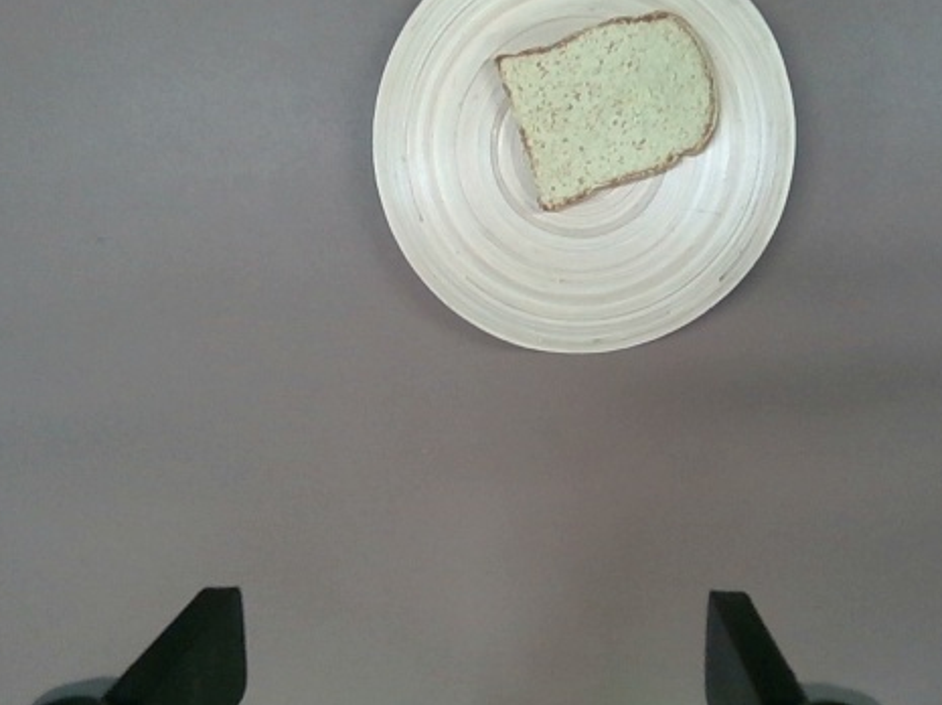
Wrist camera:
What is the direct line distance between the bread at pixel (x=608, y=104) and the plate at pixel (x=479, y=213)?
12.6 centimetres
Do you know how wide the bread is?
14.1 centimetres
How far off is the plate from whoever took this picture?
60.2 centimetres
